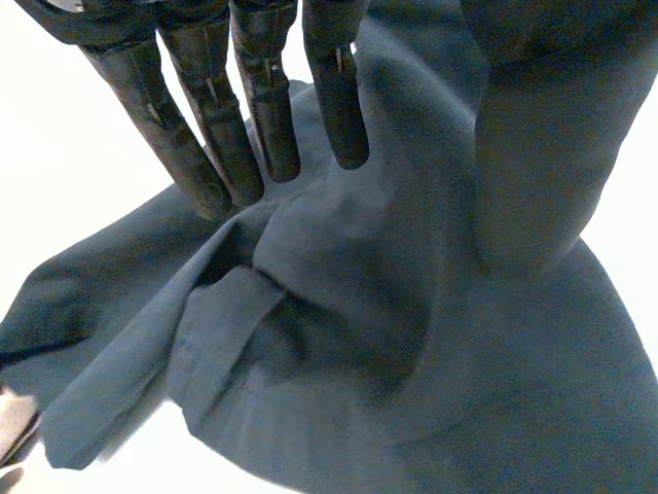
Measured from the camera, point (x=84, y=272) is 29 centimeters away.
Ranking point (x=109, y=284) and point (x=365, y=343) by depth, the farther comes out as point (x=109, y=284).
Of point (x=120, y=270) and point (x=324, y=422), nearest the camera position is point (x=324, y=422).
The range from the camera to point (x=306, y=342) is 23 centimeters.
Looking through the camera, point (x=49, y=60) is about 55 centimeters away.
